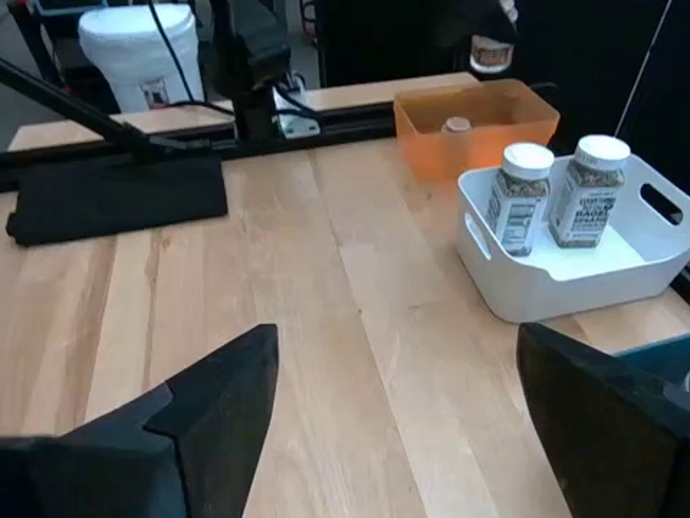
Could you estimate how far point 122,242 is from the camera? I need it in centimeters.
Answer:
51.7 cm, roughly.
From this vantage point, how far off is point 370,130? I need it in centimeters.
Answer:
Looks like 65.6 cm.
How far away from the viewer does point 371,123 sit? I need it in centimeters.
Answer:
I'd say 66.9 cm.
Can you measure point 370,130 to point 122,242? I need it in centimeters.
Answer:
Straight line: 35.3 cm.
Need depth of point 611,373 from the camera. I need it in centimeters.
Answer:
Depth: 7.6 cm.
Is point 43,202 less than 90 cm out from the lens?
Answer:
yes
